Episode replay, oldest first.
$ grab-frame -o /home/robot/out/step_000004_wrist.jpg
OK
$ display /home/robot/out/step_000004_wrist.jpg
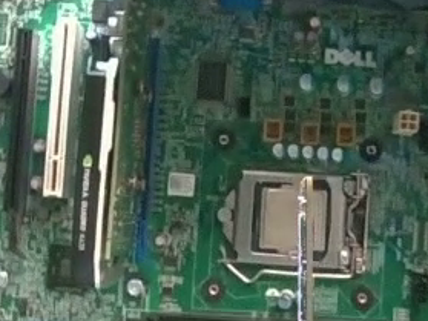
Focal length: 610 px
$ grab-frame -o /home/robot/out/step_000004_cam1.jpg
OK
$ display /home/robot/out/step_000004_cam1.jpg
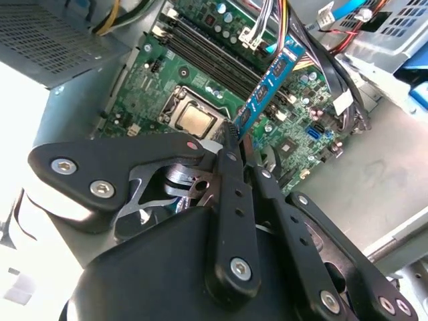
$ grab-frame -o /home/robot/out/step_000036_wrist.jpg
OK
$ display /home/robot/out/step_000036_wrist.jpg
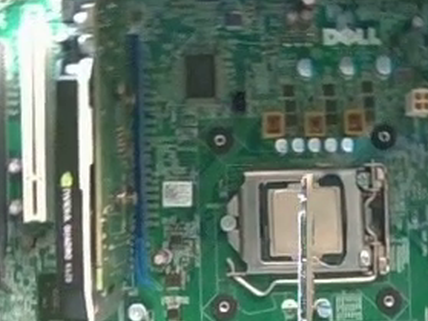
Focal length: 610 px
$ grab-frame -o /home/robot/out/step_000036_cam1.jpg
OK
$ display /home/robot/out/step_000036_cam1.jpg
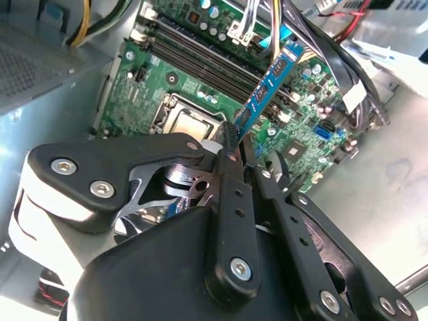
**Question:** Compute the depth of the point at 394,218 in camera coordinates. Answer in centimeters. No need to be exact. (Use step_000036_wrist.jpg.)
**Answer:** 27

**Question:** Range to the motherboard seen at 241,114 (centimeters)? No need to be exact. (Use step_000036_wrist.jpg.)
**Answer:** 28

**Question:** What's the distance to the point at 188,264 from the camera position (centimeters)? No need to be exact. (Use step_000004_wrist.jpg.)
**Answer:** 30

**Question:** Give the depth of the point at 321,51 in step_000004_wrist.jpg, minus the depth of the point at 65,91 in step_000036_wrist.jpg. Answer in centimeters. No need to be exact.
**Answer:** 10

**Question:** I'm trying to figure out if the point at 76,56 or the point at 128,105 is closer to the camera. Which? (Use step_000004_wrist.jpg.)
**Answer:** point at 128,105

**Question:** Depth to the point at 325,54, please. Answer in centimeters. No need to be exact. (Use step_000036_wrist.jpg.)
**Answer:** 28

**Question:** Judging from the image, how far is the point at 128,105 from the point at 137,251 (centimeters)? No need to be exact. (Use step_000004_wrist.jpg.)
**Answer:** 9

